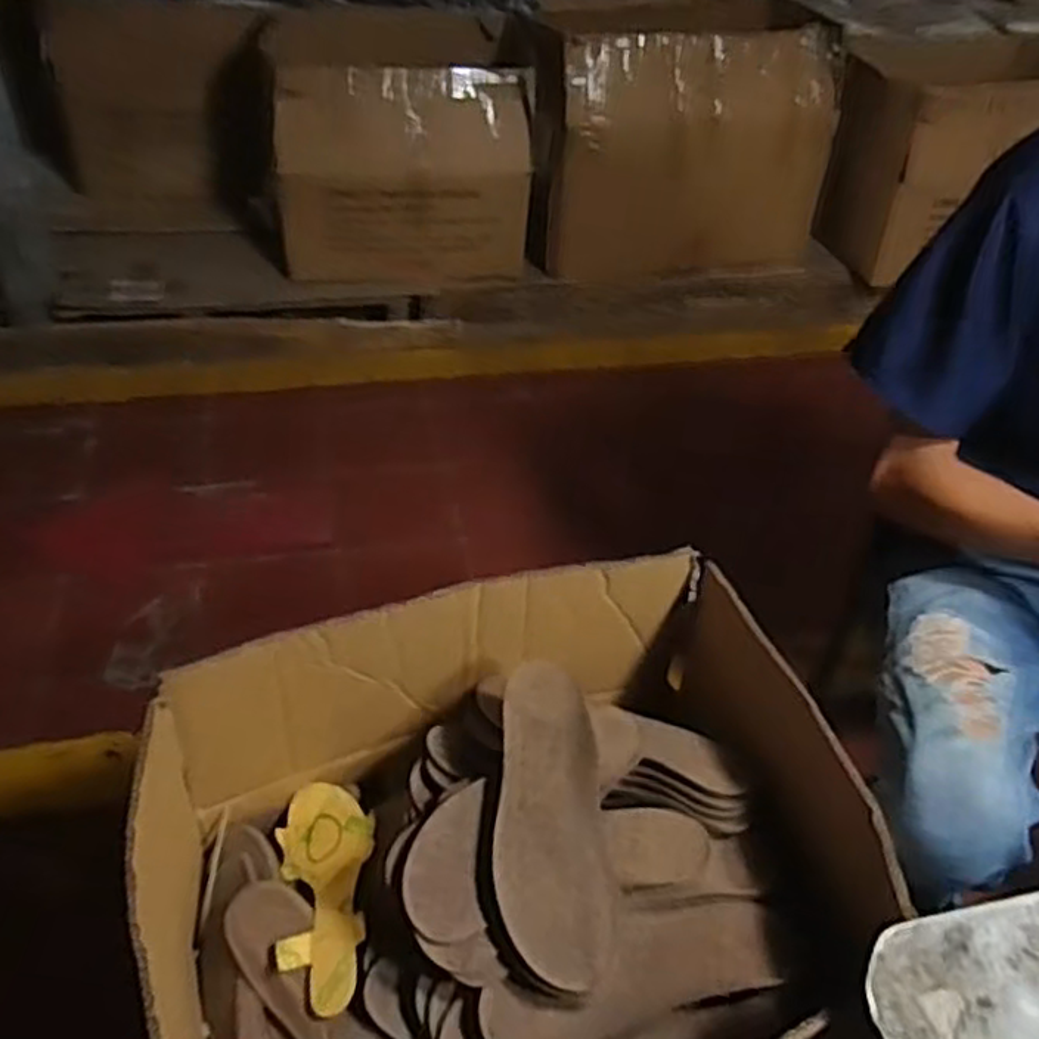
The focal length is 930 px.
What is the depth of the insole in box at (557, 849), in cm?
73.6
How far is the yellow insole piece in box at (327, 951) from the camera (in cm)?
79.8
